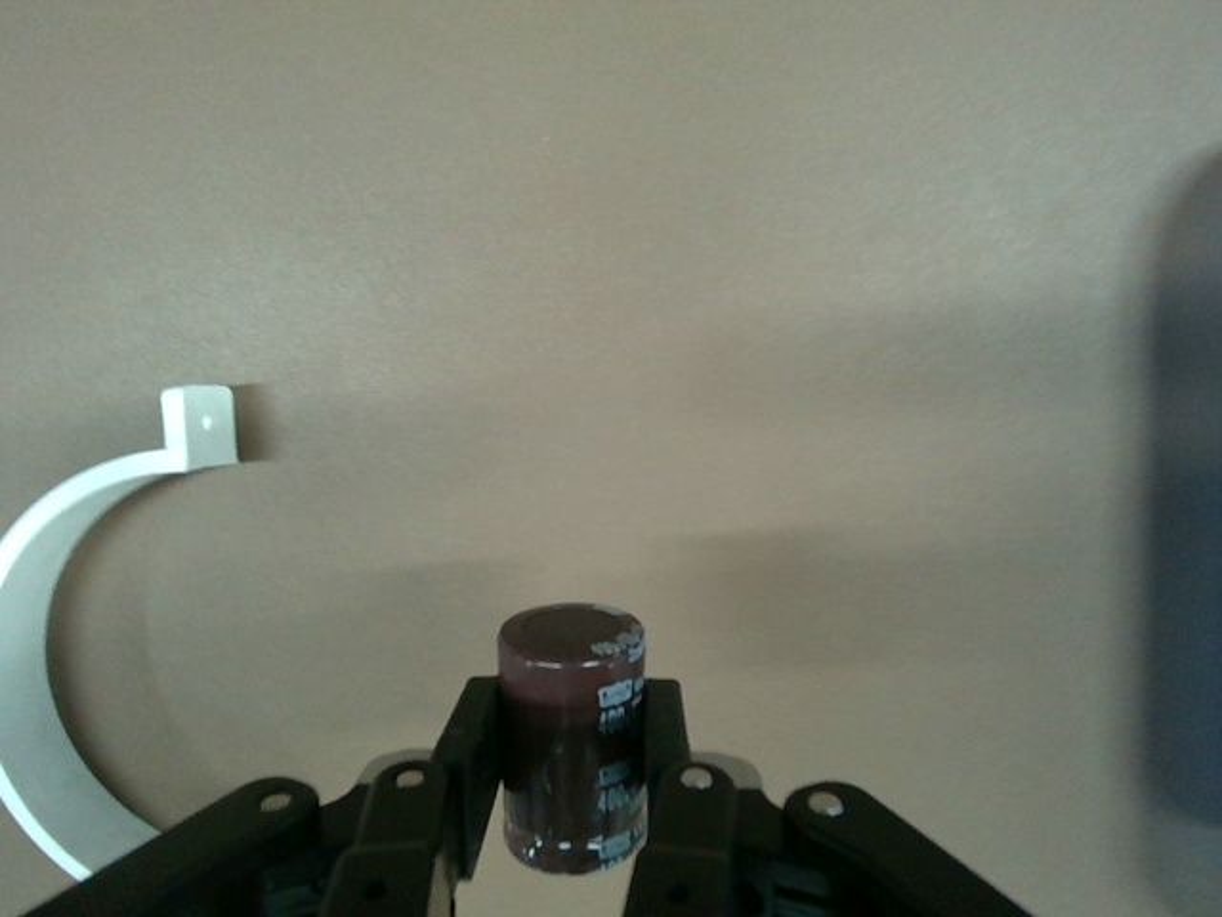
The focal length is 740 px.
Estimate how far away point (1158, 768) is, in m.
0.246
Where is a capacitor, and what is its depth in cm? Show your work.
Pixel: (569, 736)
Endpoints: (571, 604), (574, 873)
Apparent size = sqrt((574 - 571)^2 + (873 - 604)^2) = 269 px
Real size: about 5.2 cm
Distance = focal length * real size / apparent size = 740 * 5.2 / 269 = 14.3 cm
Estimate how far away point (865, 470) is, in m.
0.233
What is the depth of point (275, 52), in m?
0.220
